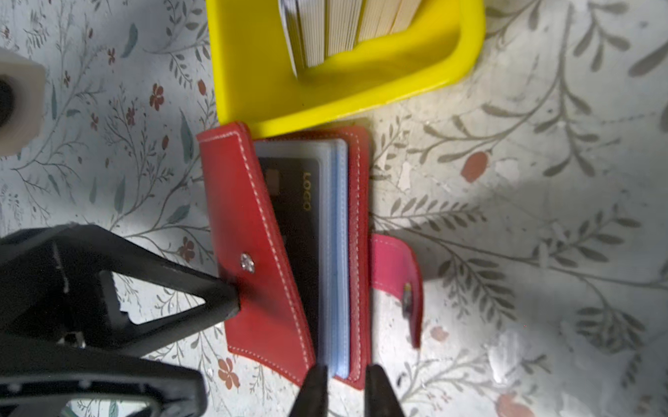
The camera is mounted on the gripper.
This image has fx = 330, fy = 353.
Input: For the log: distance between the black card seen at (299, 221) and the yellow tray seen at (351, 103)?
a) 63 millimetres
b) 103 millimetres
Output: a) 63 millimetres
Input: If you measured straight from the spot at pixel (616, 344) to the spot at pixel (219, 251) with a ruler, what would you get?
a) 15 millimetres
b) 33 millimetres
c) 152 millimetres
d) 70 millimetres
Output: c) 152 millimetres
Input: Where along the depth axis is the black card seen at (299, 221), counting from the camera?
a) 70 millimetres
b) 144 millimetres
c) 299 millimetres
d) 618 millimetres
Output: b) 144 millimetres
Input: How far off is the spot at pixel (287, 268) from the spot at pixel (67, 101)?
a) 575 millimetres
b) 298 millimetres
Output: b) 298 millimetres
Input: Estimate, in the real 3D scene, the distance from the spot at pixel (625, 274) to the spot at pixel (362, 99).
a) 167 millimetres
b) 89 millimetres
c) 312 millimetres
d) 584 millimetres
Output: b) 89 millimetres
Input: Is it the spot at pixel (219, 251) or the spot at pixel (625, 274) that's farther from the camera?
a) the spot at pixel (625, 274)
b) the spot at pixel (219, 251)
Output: b) the spot at pixel (219, 251)
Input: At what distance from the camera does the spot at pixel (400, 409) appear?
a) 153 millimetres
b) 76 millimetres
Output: b) 76 millimetres
